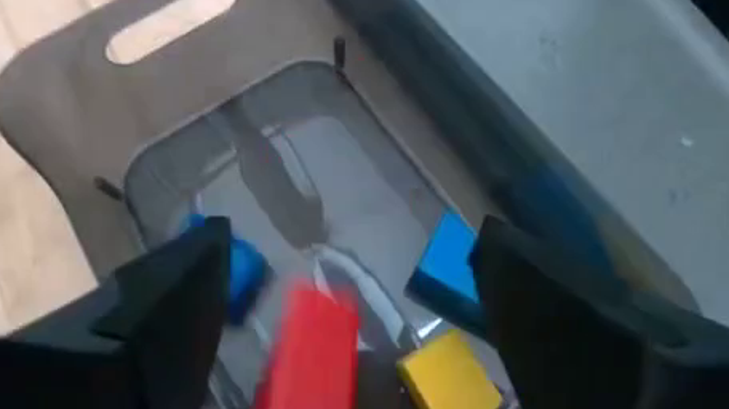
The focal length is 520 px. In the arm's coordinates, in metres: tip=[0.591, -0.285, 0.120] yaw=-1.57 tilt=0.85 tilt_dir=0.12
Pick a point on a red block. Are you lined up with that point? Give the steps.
Red block: at (304, 349)
Going straight down, the gripper lands at: (372, 319)
Offset right in the picture ≈ -0.023 m
Offset up in the picture ≈ -0.014 m
Picture right, in the arm's axes = (cos(yaw), sin(yaw)) = (cos(-1.57), sin(-1.57)) = (0.001, -1.000)
Picture up, in the arm's axes = (-sin(yaw), cos(yaw)) = (1.000, 0.001)
Move = offset right × picture right + offset up × picture up = -0.023 × (0.001, -1.000) + (-0.014) × (1.000, 0.001) = (-0.014, 0.023) m
Target = tip + move = (0.591, -0.285) + (-0.014, 0.023) = (0.577, -0.262) m
Distance to move = √((-0.014)² + 0.023²) = 0.027 m
Lined up (within 0.02 m)? 0.027 ≥ 0.02, so no
